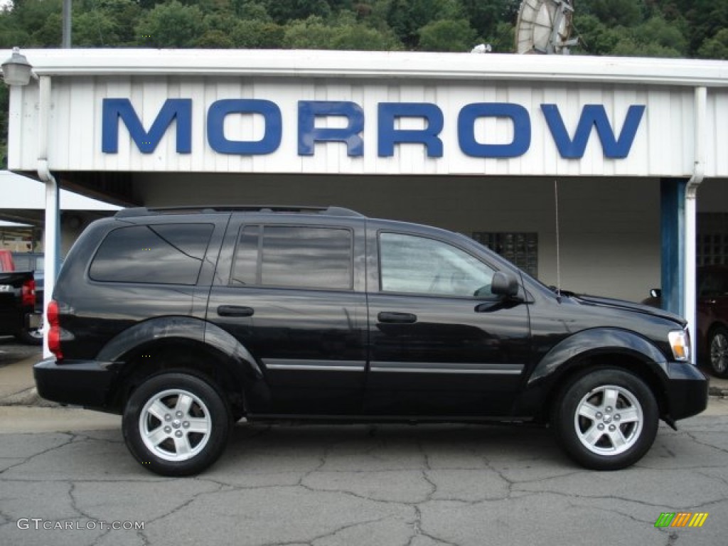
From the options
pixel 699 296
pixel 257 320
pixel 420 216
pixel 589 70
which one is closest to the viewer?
pixel 257 320

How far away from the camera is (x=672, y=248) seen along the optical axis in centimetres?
902

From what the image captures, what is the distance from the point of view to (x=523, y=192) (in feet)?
41.2

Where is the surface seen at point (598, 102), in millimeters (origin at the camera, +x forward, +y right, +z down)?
(8562, 2945, -2134)

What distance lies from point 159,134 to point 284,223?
3.84m

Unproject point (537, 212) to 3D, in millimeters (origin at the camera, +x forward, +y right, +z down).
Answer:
(12578, 3201, -1106)

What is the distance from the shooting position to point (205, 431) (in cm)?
497

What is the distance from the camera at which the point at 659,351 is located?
5.14 m

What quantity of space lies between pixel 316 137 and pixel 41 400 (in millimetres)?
4395

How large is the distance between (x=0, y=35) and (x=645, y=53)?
43479 millimetres

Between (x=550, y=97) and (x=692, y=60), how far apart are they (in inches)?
76.8

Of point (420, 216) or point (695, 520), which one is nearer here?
point (695, 520)

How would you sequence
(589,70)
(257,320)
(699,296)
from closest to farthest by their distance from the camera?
(257,320) → (589,70) → (699,296)

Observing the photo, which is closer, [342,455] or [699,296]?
[342,455]

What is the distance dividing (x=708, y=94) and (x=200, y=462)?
7507 mm

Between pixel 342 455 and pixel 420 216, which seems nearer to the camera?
pixel 342 455

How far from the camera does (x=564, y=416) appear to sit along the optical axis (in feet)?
16.6

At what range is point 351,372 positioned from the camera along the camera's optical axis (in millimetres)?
4973

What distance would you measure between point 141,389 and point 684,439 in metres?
4.70

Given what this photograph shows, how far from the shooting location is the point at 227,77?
842 cm

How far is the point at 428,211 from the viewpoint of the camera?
41.1 feet

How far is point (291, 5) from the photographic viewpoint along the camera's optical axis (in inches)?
2879

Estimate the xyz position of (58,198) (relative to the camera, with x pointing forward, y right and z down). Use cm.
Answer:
(859, -384, -93)
